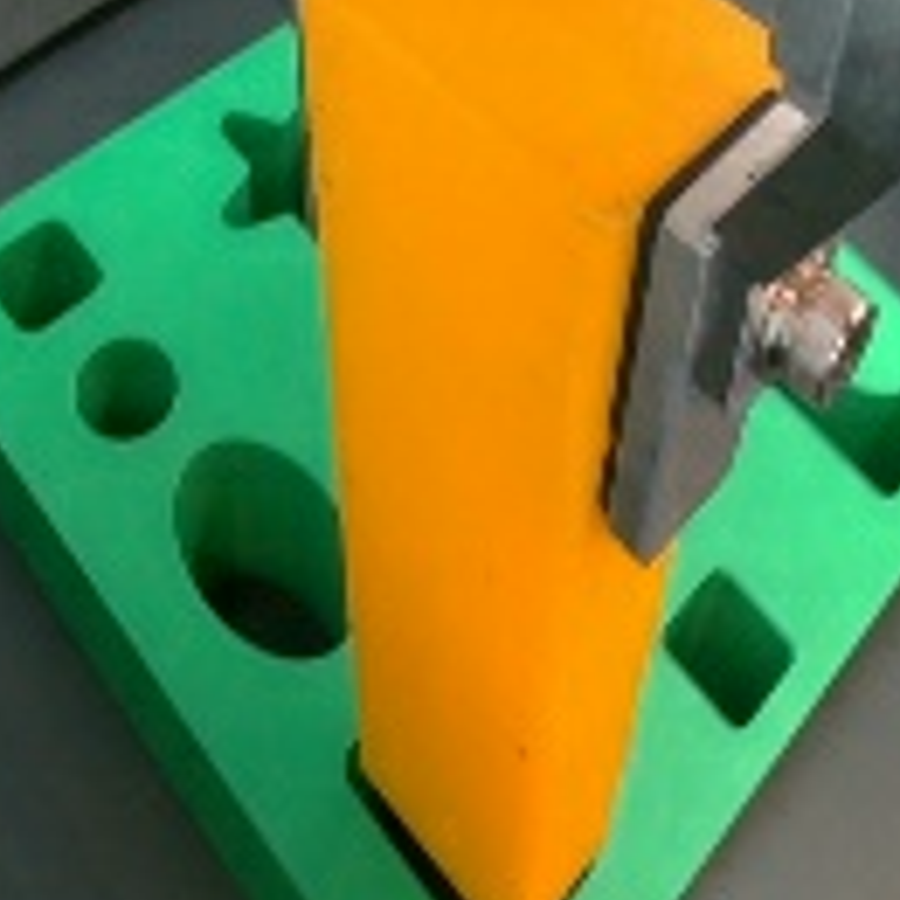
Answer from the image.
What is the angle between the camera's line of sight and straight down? about 40 degrees
